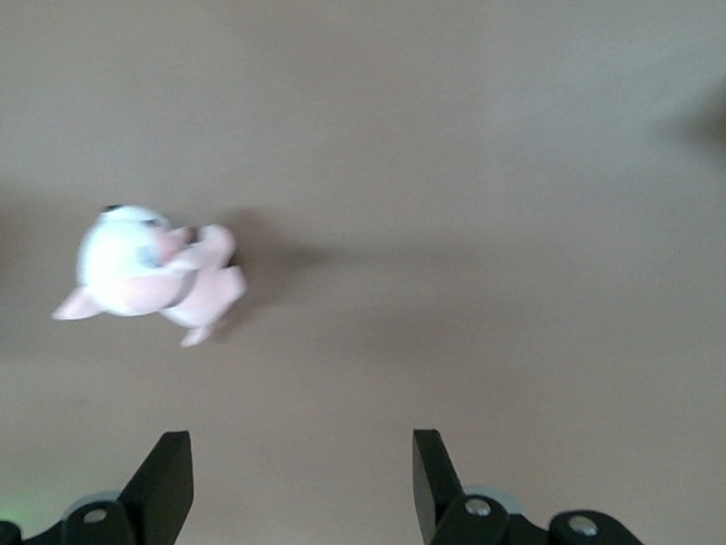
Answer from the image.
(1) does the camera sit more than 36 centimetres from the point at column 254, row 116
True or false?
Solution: True
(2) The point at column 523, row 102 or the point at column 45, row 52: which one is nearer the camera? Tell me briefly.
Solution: Closer: the point at column 523, row 102
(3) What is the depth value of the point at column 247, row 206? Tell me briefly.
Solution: About 63.8 centimetres.
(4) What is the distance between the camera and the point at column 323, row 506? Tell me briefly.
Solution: Maybe 68.5 centimetres.
